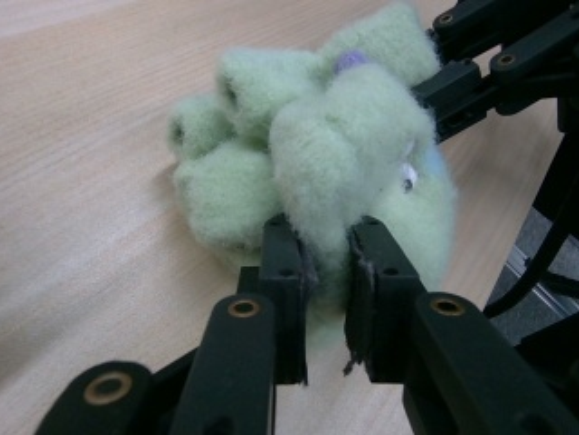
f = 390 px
- Which sits in front relative to the camera, the surface at [223, 231] or the surface at [482, 218]?
a) the surface at [223, 231]
b) the surface at [482, 218]
- a
- How far does the surface at [212, 245] lie from the point of view of this shot?
a) 0.118 m
b) 0.073 m
- a
- what depth is the surface at [465, 171] at
a) 0.140 m
b) 0.097 m
c) 0.202 m
- c
- Estimate how far the surface at [465, 171] lies from the surface at [482, 218] in the physical scene.
a) 0.027 m
b) 0.013 m
c) 0.007 m
d) 0.003 m
- a
- Report the depth value at the surface at [40, 77].
a) 0.063 m
b) 0.031 m
c) 0.130 m
d) 0.265 m
- c
- So how much further back is the surface at [460, 238] than the surface at [80, 214], then?
a) 0.101 m
b) 0.063 m
- b
- So how far is the surface at [223, 231] from the surface at [460, 238]?
a) 0.125 m
b) 0.063 m
- a
